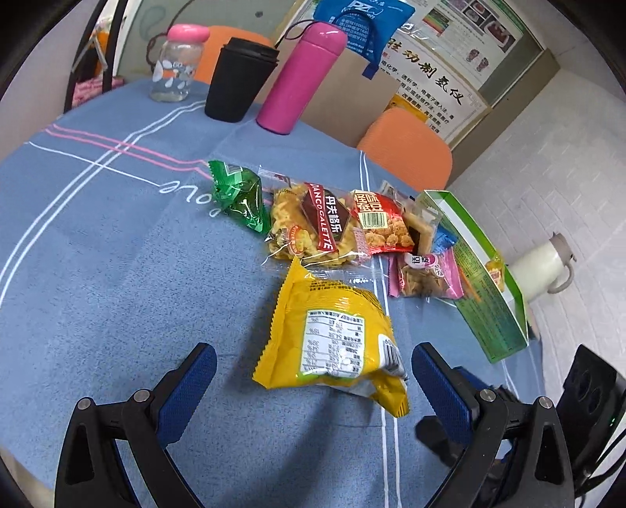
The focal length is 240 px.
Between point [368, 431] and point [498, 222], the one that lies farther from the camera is point [498, 222].
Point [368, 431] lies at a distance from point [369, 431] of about 1 mm.
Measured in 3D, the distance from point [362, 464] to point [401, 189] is 484 mm.
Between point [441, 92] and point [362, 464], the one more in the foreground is point [362, 464].
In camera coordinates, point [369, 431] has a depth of 144 mm.
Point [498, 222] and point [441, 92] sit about 615 mm from each other.
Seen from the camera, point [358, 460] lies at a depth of 127 mm.
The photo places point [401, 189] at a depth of 465 mm.
